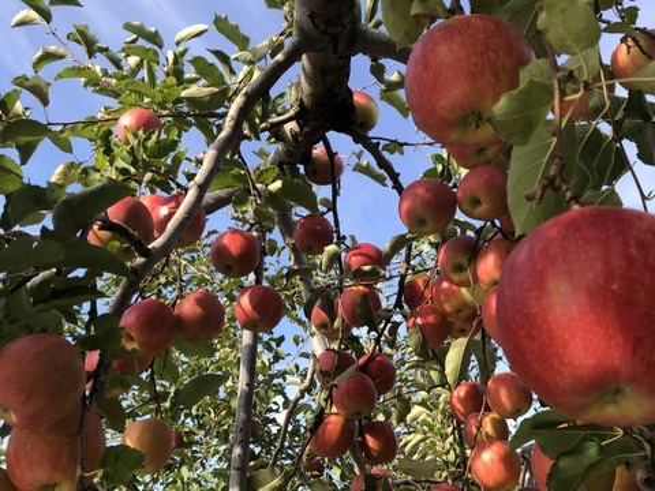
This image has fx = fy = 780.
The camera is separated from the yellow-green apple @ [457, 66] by 44 cm.
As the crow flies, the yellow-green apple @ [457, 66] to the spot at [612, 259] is 15 cm.
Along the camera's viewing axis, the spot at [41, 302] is 48 cm out.
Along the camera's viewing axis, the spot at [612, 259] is 34 cm out.
